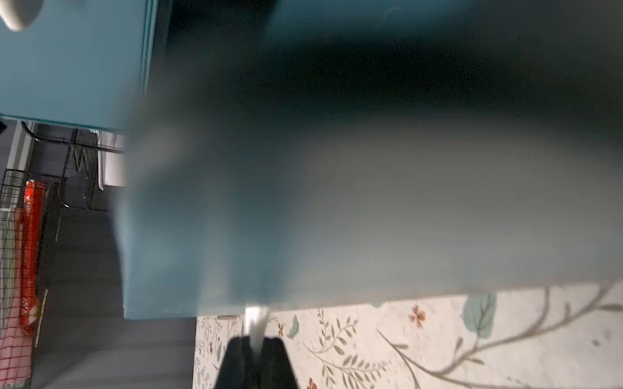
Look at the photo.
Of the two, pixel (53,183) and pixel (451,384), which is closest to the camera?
pixel (451,384)
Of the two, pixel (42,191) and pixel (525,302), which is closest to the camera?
pixel (525,302)
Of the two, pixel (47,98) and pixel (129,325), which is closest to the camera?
pixel (47,98)
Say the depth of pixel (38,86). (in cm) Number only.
13.4
